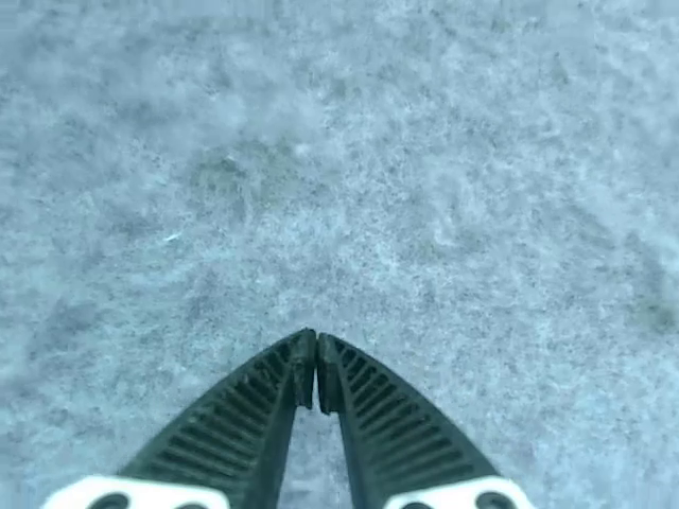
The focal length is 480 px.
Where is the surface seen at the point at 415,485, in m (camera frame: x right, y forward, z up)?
(0.010, 0.079, -0.038)

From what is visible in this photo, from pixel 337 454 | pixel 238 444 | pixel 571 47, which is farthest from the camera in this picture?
pixel 571 47

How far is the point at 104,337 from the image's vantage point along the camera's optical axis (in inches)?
5.44

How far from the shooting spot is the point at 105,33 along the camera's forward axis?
15.5cm

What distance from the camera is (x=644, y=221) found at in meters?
0.15

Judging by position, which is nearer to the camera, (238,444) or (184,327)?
(238,444)

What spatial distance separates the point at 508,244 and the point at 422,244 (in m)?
0.03

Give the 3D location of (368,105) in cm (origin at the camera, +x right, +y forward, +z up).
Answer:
(0.5, 15.3, 4.8)

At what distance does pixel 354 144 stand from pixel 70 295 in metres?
0.10

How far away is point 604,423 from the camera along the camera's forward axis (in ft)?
0.45

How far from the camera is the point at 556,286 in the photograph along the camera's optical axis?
0.14 meters

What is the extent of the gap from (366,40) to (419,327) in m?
0.10

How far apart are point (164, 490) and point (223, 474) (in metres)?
0.01

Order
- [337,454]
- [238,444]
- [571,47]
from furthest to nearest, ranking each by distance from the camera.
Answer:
[571,47] → [337,454] → [238,444]

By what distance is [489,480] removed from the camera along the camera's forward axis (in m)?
0.08

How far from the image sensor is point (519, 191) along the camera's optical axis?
149 mm

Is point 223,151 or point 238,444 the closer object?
point 238,444

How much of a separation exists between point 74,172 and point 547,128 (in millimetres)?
148

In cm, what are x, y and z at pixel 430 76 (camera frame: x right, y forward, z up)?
(2.5, 15.6, 5.8)

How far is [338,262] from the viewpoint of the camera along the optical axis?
0.472 feet

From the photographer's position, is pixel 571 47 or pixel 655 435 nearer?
pixel 655 435

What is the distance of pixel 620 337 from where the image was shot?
0.14 m

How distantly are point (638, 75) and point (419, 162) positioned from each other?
0.260ft
